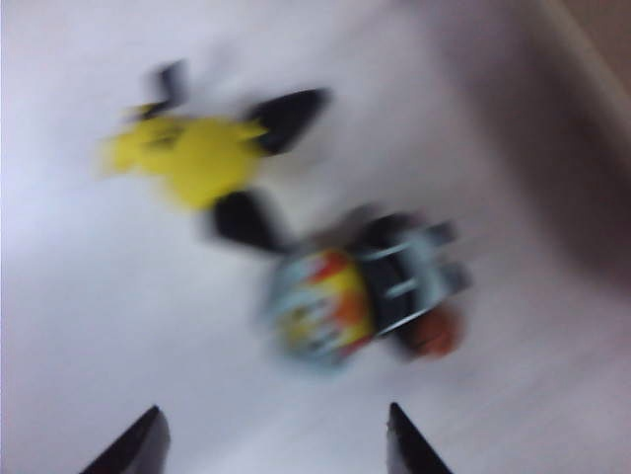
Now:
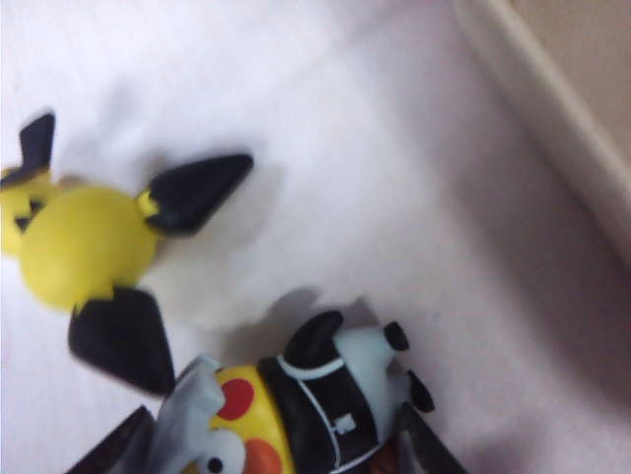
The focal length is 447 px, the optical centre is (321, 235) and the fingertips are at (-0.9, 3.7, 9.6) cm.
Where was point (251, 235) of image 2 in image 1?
[326, 157]
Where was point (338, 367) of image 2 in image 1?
[404, 248]
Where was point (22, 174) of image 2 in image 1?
[161, 107]
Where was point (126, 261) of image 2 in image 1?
[243, 172]
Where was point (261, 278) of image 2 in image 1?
[335, 191]
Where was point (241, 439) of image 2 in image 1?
[338, 288]
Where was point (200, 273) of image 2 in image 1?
[288, 187]
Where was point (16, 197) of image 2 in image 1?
[159, 125]
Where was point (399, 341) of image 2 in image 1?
[447, 235]
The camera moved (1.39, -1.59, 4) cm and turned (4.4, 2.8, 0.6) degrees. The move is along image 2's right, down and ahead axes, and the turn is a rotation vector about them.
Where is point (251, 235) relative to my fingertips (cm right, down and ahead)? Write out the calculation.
Match in image 1: (326, 157)
Lens distortion: small
Without the rotation = (326, 157) rotated by (-4.4, -2.8, -0.6) degrees = (304, 192)
Disparity in x = 304 − 251 = 53 px
Pixels from centre = 304 − 321 = -17 px
Depth = (focal length × move right − pixels from centre × move ahead) / disparity = (447 × 1.39 − (-17) × 4) / 53 = (621.33 − (-68)) / 53 = 689.33 / 53 = 13.0 cm
Right of the camera = (x − centre x) × depth / focal length = (251 − 321) × 13.0 / 447 = -2.0 cm
Down from the camera = (y − centre y) × depth / focal length = (235 − 235) × 13.0 / 447 = 0.0 cm
From the fingertips = (right, down, depth) − fingertips = (-2.0, 0.0, 13.0) − (-0.9, 3.7, 9.6) = (-1.1, -3.7, 3.4) cm
Between the fingers? no
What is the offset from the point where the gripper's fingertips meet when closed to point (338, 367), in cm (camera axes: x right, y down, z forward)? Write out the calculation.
Match in image 1: (404, 248)
Lens distortion: small
Without the rotation = (404, 248) rotated by (-4.4, -2.8, -0.6) degrees = (382, 282)
Disparity in y = 282 − 367 = -85 px
Pixels from centre = 282 − 235 = 47 px
Depth = (focal length × move down − pixels from centre × move ahead) / disparity = (447 × (-1.59) − 47 × 4) / (-85) = (-710.73 − 188) / (-85) = -898.73 / (-85) = 10.6 cm
Right of the camera = (x − centre x) × depth / focal length = (338 − 321) × 10.6 / 447 = 0.4 cm
Down from the camera = (y − centre y) × depth / focal length = (367 − 235) × 10.6 / 447 = 3.1 cm
From the fingertips = (right, down, depth) − fingertips = (0.4, 3.1, 10.6) − (-0.9, 3.7, 9.6) = (1.3, -0.6, 1.0) cm
Between the fingers? maybe
